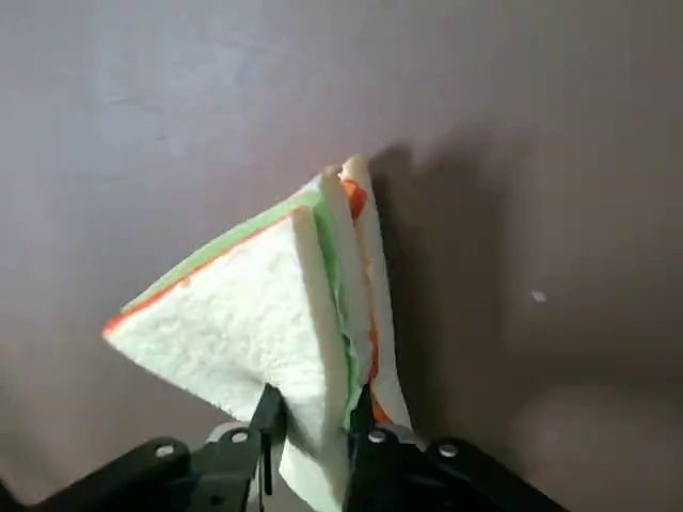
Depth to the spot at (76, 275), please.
About 277 mm from the camera.

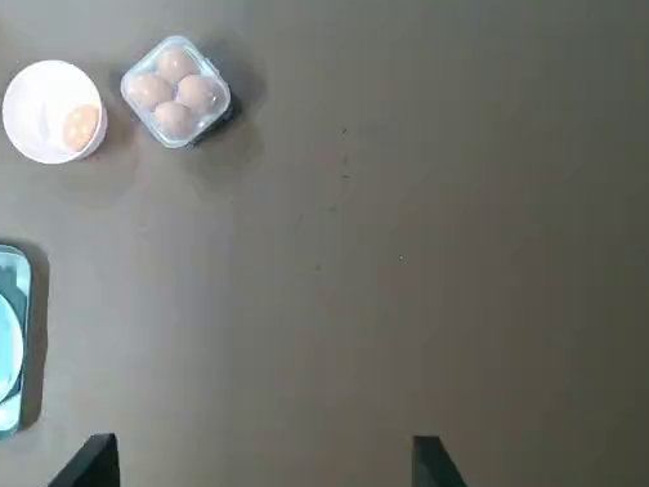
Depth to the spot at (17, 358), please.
About 588 mm from the camera.

